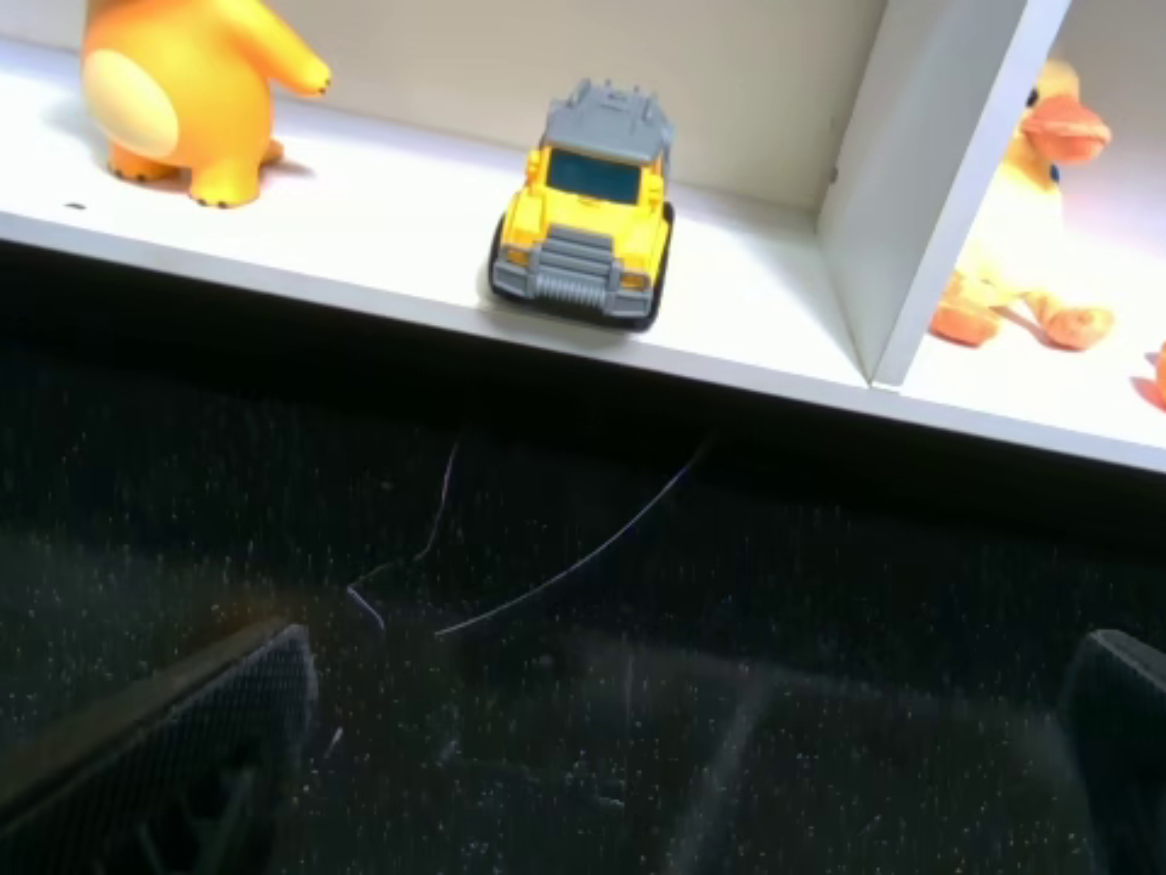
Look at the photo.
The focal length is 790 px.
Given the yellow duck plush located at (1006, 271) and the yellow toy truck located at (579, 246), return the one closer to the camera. yellow toy truck
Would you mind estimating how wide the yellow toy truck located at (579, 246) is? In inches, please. 2.0
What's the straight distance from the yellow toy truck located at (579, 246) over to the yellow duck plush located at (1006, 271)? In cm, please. 21.0
